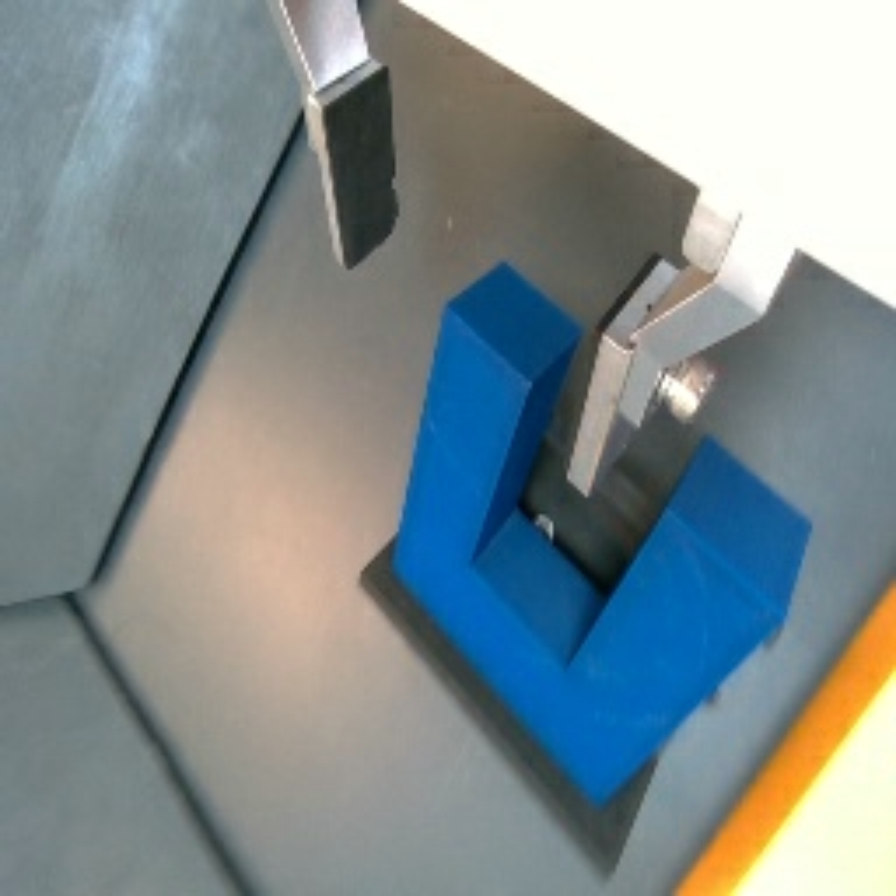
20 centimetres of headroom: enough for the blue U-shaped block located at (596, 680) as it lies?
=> Yes
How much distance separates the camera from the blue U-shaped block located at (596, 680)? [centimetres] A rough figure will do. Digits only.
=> 17
